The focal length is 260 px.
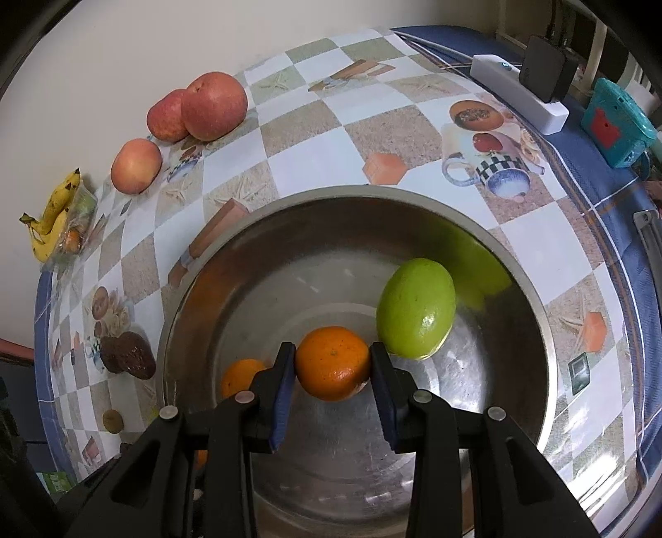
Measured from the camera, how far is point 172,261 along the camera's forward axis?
0.186m

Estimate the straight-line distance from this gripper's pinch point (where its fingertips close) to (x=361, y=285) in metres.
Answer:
0.043

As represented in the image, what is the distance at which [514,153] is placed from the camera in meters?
0.137

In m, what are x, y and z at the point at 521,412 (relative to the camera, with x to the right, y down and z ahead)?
(0.100, 0.067, 0.091)

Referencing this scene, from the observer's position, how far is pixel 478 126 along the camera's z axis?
0.478 ft

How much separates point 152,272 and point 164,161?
0.165 metres

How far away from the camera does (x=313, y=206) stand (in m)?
0.136

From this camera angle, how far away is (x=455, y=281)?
12.7 centimetres

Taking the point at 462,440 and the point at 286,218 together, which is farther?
the point at 286,218

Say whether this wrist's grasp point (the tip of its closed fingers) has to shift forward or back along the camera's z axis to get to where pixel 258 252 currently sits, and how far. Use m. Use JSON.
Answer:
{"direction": "forward", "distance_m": 0.020}

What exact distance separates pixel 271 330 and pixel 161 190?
0.206 m

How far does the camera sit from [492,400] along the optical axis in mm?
109

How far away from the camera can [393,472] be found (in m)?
0.114

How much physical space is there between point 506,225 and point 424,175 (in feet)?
0.213

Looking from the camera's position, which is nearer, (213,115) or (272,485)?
(272,485)

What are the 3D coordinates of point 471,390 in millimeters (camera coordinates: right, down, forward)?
(78, 59, 116)

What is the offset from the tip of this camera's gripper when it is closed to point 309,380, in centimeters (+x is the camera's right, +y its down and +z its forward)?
(-1.0, 0.5, -2.6)

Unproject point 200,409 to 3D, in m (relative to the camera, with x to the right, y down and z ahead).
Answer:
(-0.088, 0.084, 0.140)

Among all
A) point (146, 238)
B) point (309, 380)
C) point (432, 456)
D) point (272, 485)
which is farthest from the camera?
point (146, 238)

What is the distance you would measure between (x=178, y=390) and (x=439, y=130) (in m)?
0.260

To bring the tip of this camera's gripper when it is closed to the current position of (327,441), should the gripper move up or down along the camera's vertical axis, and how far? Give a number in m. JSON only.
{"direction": "down", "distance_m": 0.056}

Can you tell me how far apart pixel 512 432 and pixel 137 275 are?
0.288 meters

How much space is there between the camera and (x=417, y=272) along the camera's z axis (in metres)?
0.110

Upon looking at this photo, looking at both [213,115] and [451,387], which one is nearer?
[451,387]

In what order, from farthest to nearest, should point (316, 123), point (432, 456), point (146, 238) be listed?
point (146, 238)
point (316, 123)
point (432, 456)

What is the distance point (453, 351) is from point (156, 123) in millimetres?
372

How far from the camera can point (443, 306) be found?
0.103 metres
